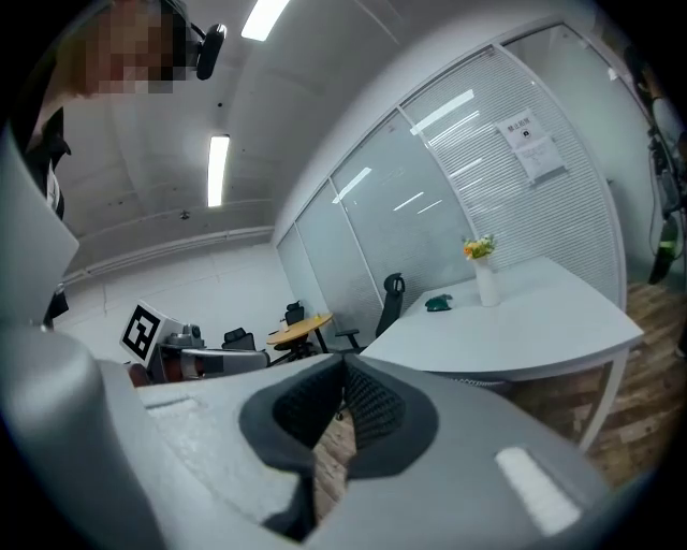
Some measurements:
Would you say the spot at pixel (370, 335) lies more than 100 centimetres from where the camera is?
yes
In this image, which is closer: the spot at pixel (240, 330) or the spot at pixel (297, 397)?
the spot at pixel (297, 397)
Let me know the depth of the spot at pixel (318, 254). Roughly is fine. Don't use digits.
two hundred thirty-eight centimetres
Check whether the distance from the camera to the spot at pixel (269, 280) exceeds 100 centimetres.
yes
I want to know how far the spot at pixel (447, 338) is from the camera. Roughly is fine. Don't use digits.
fifty-six centimetres
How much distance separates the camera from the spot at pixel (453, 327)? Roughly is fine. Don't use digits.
sixty-one centimetres
